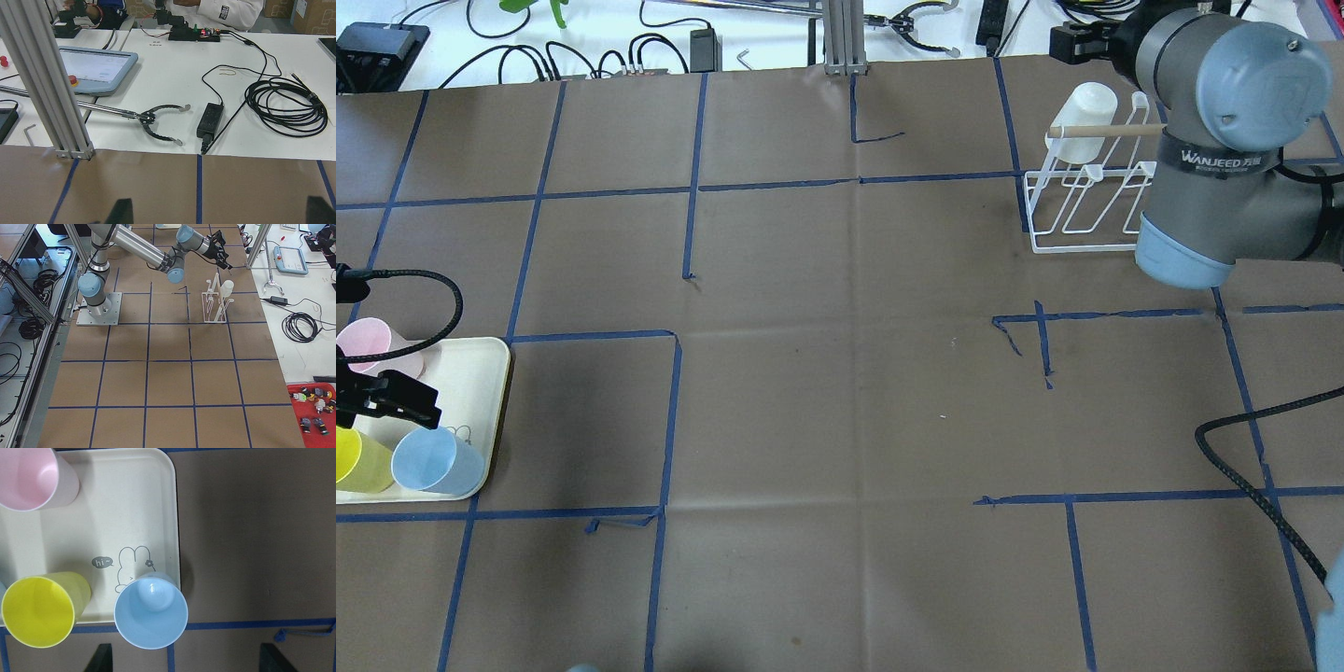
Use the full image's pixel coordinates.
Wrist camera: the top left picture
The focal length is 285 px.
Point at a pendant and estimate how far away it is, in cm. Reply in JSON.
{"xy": [92, 68], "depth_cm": 88.1}
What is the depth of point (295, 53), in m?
1.020
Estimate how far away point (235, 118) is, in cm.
76.4
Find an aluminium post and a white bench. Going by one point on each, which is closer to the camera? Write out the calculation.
Aluminium post: at (43, 76), depth ≈ 42.7 cm
White bench: at (257, 76), depth ≈ 91.0 cm
Depths: 42.7 < 91.0
Answer: aluminium post
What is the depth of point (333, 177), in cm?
53.5
